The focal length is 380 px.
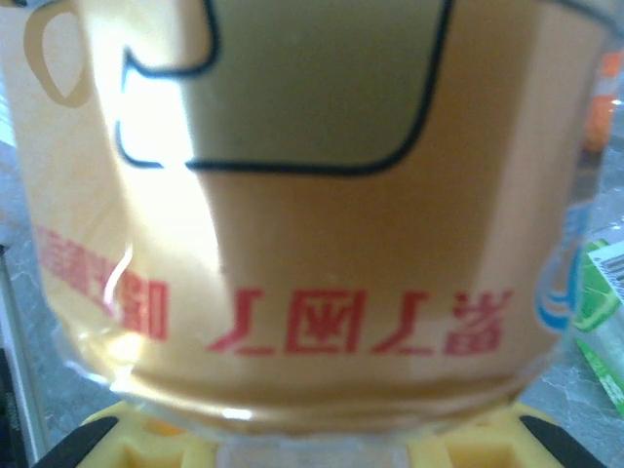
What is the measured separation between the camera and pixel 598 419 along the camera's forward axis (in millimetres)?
194

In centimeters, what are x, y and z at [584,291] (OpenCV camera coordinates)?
(12.5, 2.8, 17.5)

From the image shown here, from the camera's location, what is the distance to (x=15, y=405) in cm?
38.0

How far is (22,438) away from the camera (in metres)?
0.356

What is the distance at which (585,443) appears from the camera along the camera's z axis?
19.2cm

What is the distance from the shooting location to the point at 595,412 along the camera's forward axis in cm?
19.6

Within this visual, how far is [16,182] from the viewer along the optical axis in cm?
55.1

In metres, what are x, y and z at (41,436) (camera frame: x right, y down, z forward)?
(-0.253, 0.190, 0.349)

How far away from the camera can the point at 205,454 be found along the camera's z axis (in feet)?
0.182

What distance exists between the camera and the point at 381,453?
0.058 metres

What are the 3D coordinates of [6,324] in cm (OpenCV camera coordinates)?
(-37.4, 11.3, 45.7)

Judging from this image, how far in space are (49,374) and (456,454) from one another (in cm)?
45.6

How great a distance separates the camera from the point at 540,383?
0.211 meters
